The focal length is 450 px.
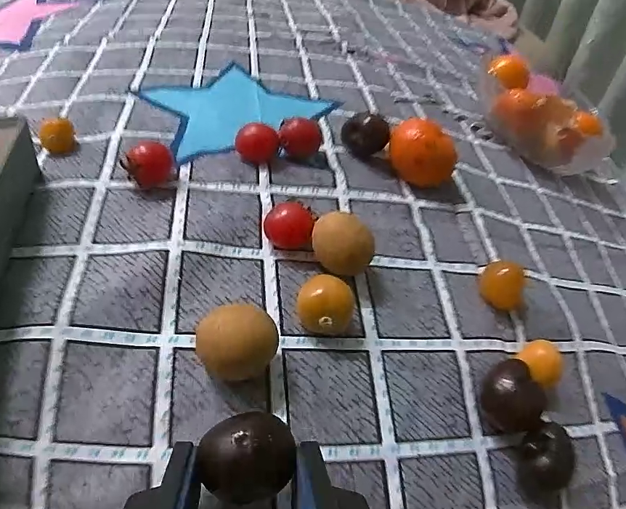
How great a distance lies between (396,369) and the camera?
165 mm

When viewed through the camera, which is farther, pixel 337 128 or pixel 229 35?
pixel 229 35

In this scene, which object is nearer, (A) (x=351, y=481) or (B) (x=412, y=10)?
(A) (x=351, y=481)

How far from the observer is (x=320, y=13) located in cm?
43.0

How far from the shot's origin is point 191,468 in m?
0.10

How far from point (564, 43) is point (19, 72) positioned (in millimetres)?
1069

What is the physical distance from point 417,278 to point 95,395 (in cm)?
14.2

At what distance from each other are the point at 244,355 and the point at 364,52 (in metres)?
0.32

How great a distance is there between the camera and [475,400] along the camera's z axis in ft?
0.54

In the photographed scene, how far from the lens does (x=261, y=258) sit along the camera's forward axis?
0.19m

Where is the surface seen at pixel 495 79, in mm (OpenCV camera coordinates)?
(140, -137, 304)

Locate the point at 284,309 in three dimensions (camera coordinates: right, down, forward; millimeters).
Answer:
(-11, 21, 171)

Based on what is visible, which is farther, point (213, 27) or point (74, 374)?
point (213, 27)

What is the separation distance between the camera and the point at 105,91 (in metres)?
0.25

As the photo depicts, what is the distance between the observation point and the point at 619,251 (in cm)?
27.7

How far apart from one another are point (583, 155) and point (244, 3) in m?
0.34

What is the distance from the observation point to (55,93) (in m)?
0.25
